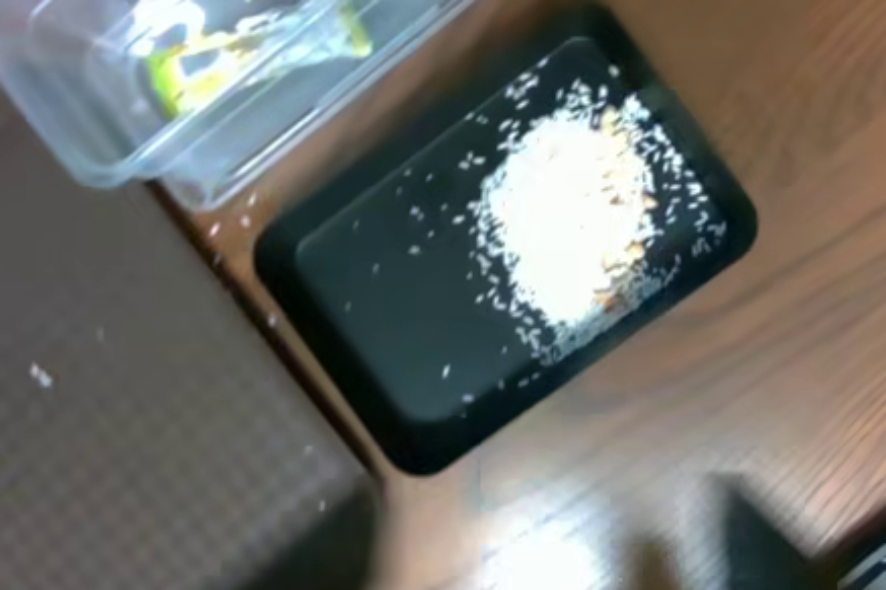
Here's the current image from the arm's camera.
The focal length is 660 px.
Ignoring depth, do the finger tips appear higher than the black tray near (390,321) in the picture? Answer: No.
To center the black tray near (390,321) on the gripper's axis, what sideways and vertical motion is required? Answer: Left 0.102m / down 0.131m.
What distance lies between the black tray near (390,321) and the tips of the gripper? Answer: Around 0.360m.
